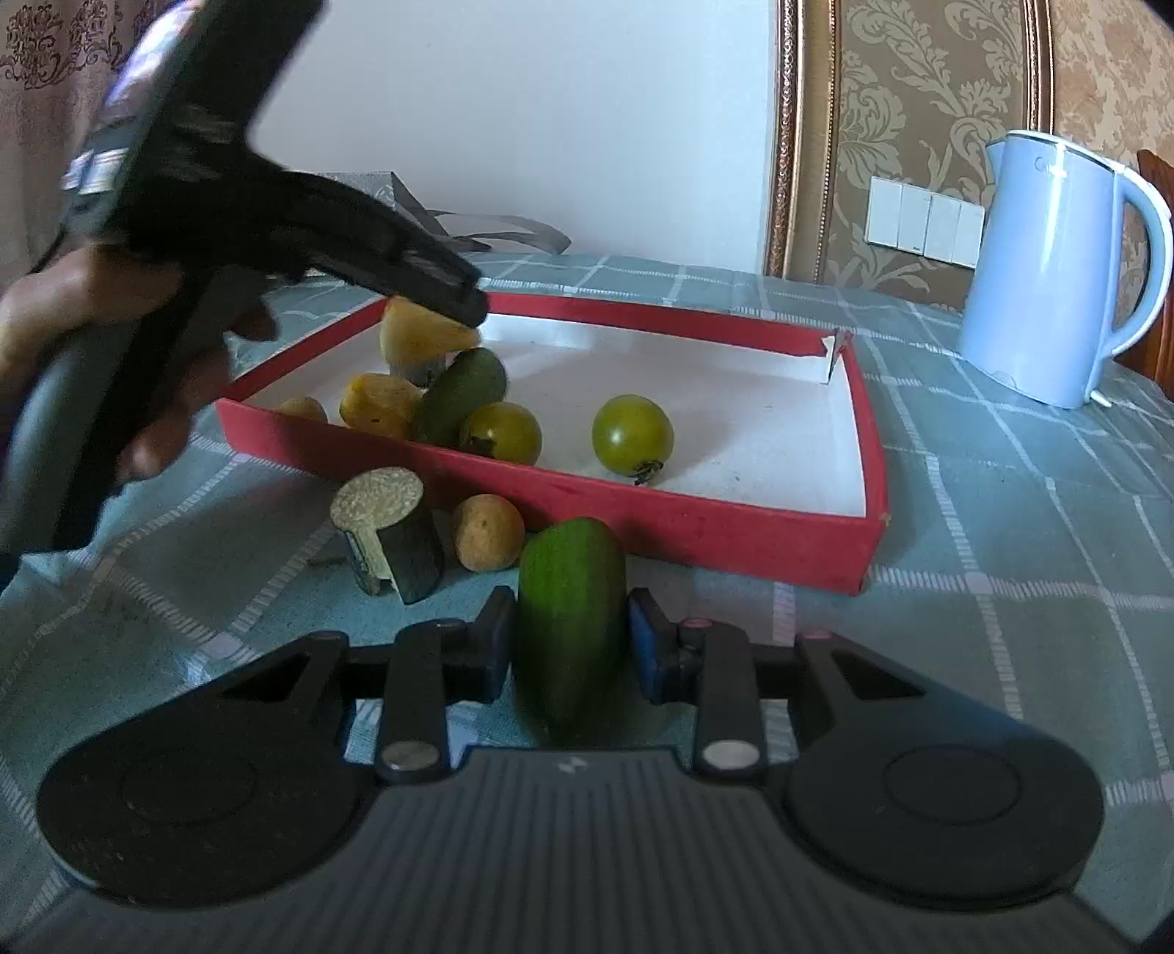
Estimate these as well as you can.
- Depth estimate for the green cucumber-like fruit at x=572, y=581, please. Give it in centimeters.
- about 12.9 cm
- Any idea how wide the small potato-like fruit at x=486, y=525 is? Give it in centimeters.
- about 2.4 cm
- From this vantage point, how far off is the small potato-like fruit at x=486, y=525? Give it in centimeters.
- about 18.1 cm
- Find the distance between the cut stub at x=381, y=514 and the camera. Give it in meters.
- about 0.166 m
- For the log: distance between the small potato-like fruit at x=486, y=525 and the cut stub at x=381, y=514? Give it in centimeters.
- about 3.6 cm
